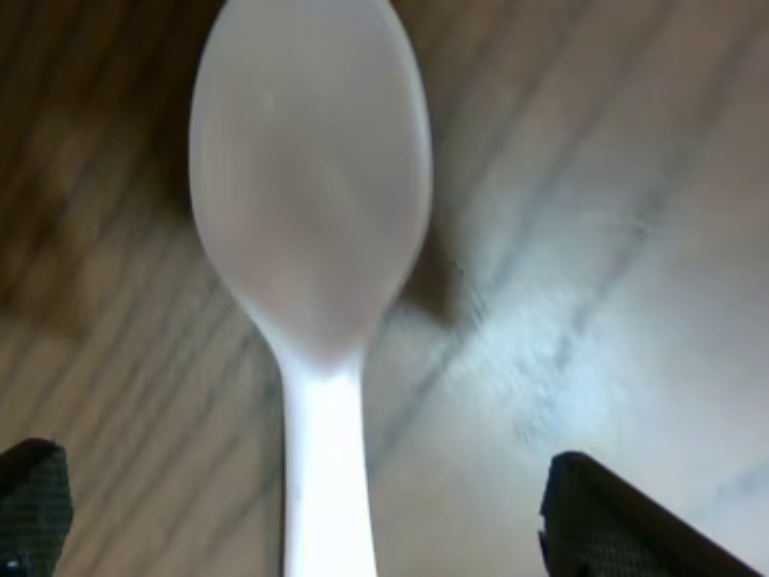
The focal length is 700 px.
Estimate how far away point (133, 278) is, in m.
0.11
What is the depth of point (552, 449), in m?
0.12
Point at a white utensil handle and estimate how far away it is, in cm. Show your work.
Location: (330, 539)
Edge pixels: (288, 505), (369, 501)
Size in the image = sqrt((369 - 288)^2 + (505 - 501)^2) = 81 px
Actual size: about 1.5 cm
Depth = focal length * actual size / size in the image = 700 * 1.5 / 81 = 13.0 cm
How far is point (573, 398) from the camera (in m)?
0.12
